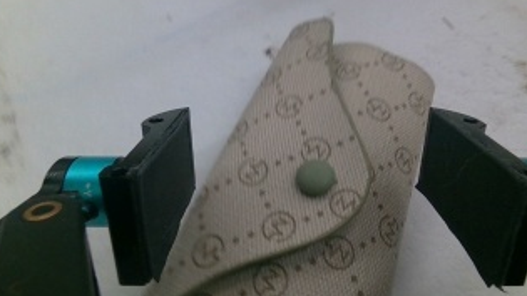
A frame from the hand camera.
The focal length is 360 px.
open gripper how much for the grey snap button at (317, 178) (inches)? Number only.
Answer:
0.4
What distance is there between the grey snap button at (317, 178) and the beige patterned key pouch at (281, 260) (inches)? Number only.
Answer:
0.9
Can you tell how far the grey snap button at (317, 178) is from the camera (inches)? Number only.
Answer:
3.9
